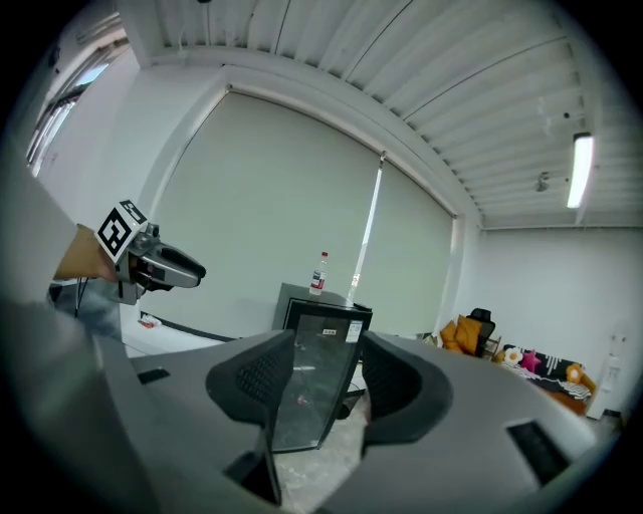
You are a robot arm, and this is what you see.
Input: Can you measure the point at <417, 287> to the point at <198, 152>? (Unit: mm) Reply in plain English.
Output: The segment joining the point at <417, 287> and the point at <198, 152> has a length of 2667 mm.
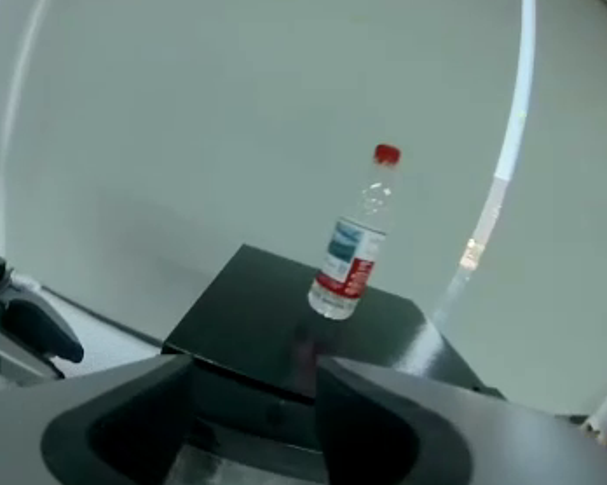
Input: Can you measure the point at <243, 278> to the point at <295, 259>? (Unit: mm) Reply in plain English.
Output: The segment joining the point at <243, 278> and the point at <295, 259> has a length of 444 mm.
